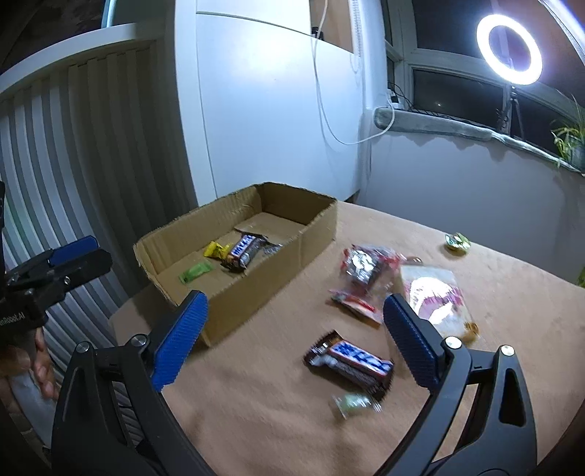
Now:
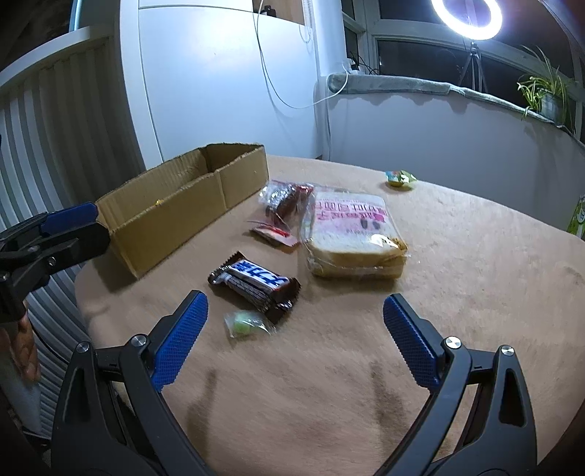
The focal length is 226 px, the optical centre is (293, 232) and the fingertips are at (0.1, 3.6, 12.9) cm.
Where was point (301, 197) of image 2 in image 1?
[384, 269]
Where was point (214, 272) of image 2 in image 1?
[309, 351]
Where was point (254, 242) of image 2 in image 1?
[341, 314]
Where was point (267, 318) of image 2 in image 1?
[374, 399]
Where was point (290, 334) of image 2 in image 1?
[389, 407]
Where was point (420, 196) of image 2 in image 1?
[473, 261]
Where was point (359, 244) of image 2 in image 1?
[444, 327]
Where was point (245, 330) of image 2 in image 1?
[354, 410]
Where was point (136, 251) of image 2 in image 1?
[213, 322]
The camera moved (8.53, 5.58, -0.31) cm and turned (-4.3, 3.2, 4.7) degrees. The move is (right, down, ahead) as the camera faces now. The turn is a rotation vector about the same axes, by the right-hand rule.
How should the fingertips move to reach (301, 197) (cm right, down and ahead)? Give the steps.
Same point in image 1: (384, 269)
Lens distortion: too large to triangulate
Depth ≈ 25.8 cm
Right of the camera = (x - centre x) · depth / focal length = (301 - 293) · 25.8 / 226 = 0.9 cm
Down from the camera = (y - centre y) · depth / focal length = (197 - 232) · 25.8 / 226 = -4.0 cm
From the fingertips = (right, down, depth) - fingertips = (0.9, -4.0, 25.8) - (0.1, 3.6, 12.9) = (0.8, -7.6, 12.9) cm
Between the fingers? no
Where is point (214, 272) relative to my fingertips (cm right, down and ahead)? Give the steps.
Same point in image 1: (309, 351)
Lens distortion: too large to triangulate
Depth ≈ 19.4 cm
Right of the camera ≈ -7.2 cm
Down from the camera ≈ 3.7 cm
From the fingertips = (right, down, depth) - fingertips = (-7.2, 3.7, 19.4) - (0.1, 3.6, 12.9) = (-7.3, 0.1, 6.5) cm
Between the fingers? no
